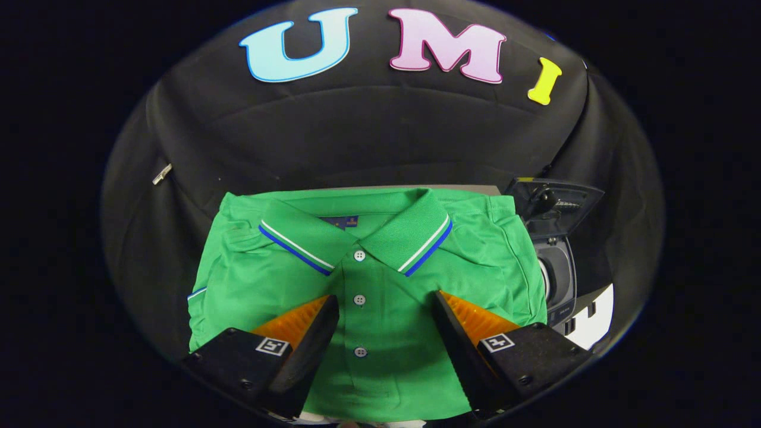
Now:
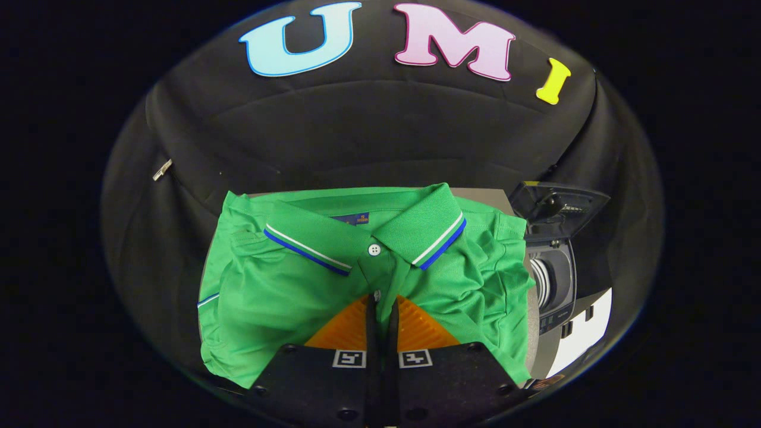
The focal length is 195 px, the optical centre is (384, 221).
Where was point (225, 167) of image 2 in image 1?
[225, 173]
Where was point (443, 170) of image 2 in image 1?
[439, 173]
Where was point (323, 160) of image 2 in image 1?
[321, 165]
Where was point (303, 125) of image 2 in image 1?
[302, 131]
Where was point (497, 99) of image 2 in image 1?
[490, 102]
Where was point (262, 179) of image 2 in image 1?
[261, 184]
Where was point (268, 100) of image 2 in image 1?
[267, 105]
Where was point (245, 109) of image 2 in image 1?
[245, 114]
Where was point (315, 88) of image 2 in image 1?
[314, 94]
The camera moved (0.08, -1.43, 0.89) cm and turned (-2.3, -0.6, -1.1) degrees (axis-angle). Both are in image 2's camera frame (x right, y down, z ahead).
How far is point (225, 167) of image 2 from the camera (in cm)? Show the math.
Same point in image 1: (225, 173)
Lens distortion: too large to triangulate
Estimated depth: about 53.9 cm
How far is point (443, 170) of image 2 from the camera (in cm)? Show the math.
Same point in image 1: (439, 173)
Lens distortion: too large to triangulate
Estimated depth: about 71.2 cm
